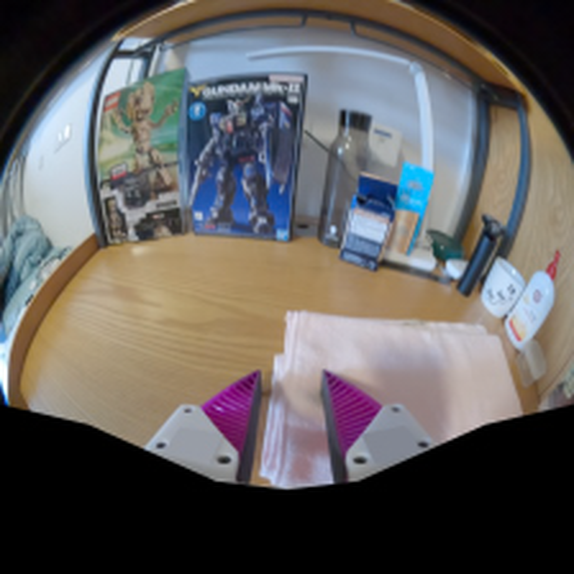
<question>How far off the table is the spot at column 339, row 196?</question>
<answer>99 mm</answer>
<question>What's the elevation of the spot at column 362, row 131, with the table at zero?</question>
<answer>220 mm</answer>
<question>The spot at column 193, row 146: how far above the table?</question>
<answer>177 mm</answer>
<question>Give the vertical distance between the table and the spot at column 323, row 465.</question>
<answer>0 mm</answer>
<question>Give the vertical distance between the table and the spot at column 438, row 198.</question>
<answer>113 mm</answer>
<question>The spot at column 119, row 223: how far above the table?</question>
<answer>48 mm</answer>
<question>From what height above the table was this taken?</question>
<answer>199 mm</answer>
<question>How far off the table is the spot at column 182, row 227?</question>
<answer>16 mm</answer>
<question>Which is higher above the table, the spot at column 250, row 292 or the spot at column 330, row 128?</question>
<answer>the spot at column 330, row 128</answer>
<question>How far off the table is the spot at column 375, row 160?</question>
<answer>166 mm</answer>
